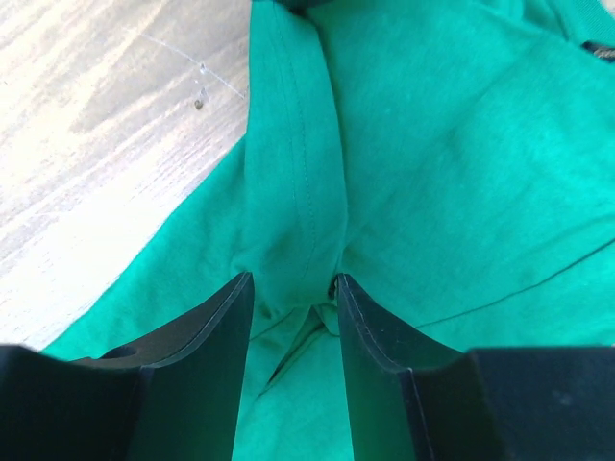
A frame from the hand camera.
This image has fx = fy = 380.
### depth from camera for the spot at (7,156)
Approx. 17.7 centimeters

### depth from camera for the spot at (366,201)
Approx. 18.3 centimeters

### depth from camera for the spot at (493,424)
Approx. 3.1 centimeters

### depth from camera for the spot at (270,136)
Approx. 15.4 centimeters

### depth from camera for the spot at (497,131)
Approx. 18.6 centimeters

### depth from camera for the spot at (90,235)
Approx. 18.1 centimeters

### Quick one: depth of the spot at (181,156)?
Approx. 18.1 centimeters

